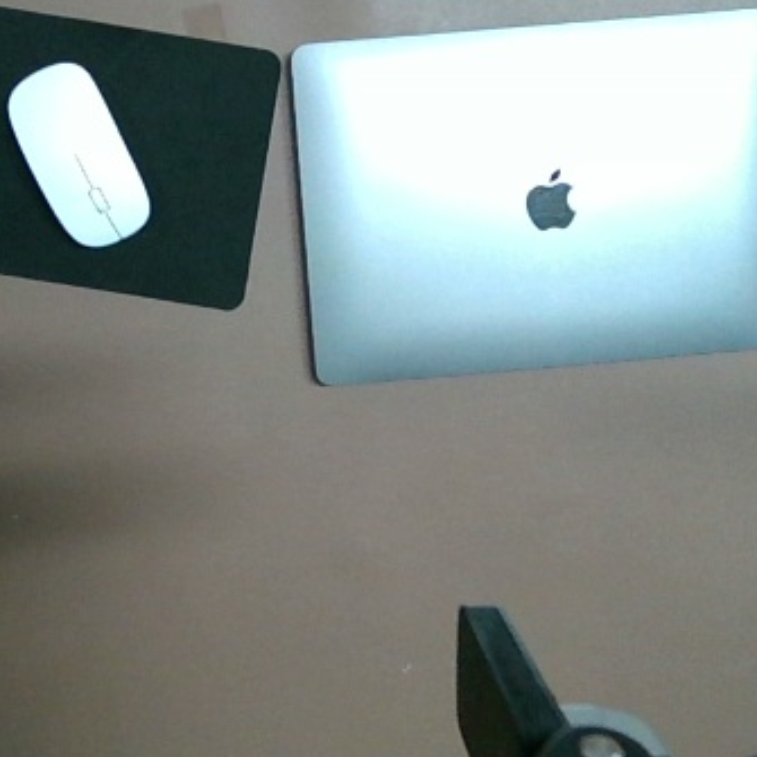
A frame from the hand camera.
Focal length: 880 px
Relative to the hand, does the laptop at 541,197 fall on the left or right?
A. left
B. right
B
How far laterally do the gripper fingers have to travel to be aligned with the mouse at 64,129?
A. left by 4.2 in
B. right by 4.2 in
A
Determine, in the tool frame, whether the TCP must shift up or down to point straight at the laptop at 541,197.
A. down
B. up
B
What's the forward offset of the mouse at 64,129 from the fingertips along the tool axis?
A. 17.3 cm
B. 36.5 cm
B
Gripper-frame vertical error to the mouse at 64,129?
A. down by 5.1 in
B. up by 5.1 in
B
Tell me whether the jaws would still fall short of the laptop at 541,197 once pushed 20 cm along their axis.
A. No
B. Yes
B
